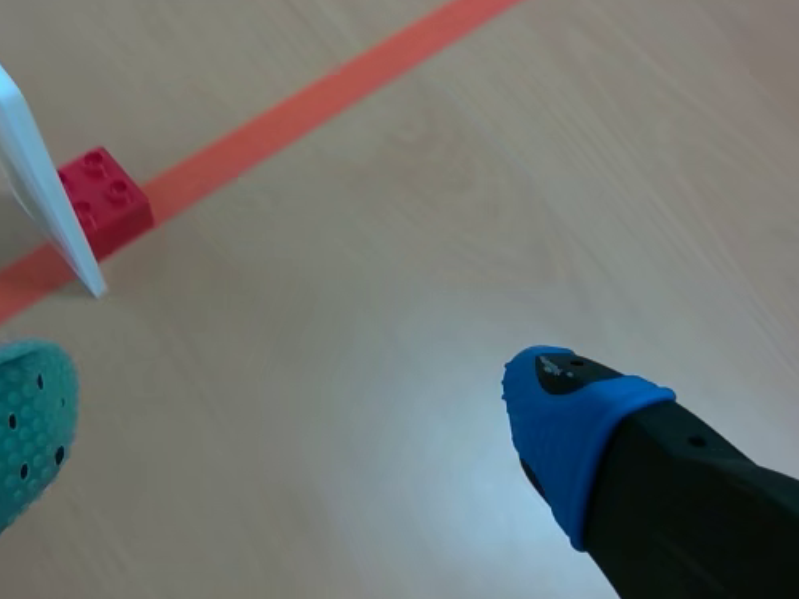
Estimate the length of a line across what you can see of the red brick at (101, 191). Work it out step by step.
Real size ~ 3.6 cm
Edges: (82, 156), (129, 241)
Size in the image = sqrt((129 - 82)**2 + (241 - 156)**2) = 97 px
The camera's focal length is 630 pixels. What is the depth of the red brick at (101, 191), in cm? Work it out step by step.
Distance = focal length * real size / size in the image = 630 * 3.6 / 97 = 23.4 cm
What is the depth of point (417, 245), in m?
0.263
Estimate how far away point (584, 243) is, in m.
0.269
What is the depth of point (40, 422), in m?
0.112
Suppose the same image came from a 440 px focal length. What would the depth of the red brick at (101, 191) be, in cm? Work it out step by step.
Distance = focal length * real size / size in the image = 440 * 3.6 / 97 = 16.3 cm
